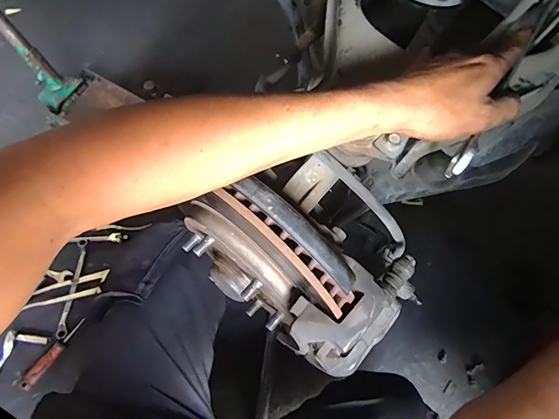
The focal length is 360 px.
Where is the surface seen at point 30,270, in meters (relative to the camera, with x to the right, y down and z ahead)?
(-0.146, 0.036, 0.210)

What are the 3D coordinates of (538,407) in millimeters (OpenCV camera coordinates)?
(213, 163, 295)

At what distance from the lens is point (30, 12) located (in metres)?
1.17

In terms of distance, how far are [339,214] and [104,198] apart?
1.255 feet

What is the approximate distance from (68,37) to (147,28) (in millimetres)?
280

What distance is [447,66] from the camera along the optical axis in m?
0.28

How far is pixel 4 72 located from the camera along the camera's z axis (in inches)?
46.67

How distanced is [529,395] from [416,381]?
577 mm

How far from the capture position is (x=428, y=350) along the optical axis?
861 millimetres

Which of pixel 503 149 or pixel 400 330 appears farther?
pixel 400 330

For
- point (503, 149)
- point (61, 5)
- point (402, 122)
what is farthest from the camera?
point (61, 5)

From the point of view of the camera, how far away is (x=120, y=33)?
53.93 inches

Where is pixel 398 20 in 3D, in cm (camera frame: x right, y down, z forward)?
(13.5, -21.4, 40.5)

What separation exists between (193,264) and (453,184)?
43.2cm

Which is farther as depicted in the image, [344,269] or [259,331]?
[259,331]

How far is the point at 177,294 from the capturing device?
0.59 m

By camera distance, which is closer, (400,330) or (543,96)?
(543,96)

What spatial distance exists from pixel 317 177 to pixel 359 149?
47 mm

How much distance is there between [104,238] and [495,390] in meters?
0.85

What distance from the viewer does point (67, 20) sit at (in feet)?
4.11

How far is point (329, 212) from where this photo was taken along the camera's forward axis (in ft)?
1.80

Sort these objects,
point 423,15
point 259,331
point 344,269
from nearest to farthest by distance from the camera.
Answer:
1. point 344,269
2. point 423,15
3. point 259,331

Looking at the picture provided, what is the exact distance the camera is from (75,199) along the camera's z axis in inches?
8.59
